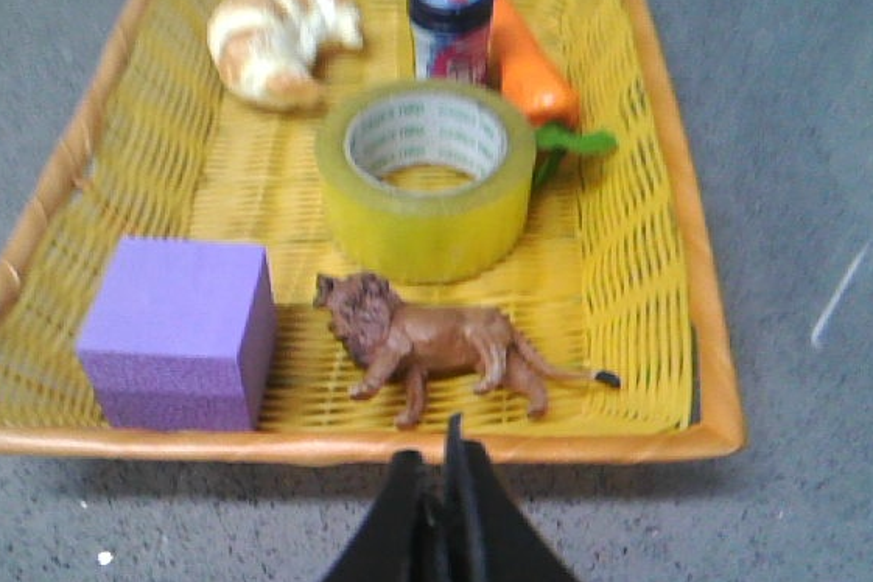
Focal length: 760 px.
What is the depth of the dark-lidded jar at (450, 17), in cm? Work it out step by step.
Real size ≈ 4.4 cm
Edges: (410, 14), (489, 21)
Size in pixels = √((489 - 410)² + (21 - 14)²) = 79 px
Depth = focal length · real size / size in pixels = 760 · 4.4 / 79 = 42.3 cm
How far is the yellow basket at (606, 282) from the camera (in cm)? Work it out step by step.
Real size ≈ 29.6 cm
Edges: (30, 203), (699, 203)
Size in pixels = 699 - 30 = 669 px
Depth = focal length · real size / size in pixels = 760 · 29.6 / 669 = 33.6 cm
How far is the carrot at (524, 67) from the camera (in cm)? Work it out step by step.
Real size ≈ 3.2 cm
Edges: (499, 86), (545, 53)
Size in pixels = √((545 - 499)² + (86 - 53)²) = 57 px
Depth = focal length · real size / size in pixels = 760 · 3.2 / 57 = 42.7 cm
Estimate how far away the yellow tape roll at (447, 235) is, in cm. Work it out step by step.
Real size ≈ 9.8 cm
Edges: (322, 181), (529, 181)
Size in pixels = 529 - 322 = 207 px
Depth = focal length · real size / size in pixels = 760 · 9.8 / 207 = 36.0 cm
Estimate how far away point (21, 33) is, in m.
0.546
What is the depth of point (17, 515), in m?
0.319
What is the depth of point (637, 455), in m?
0.268
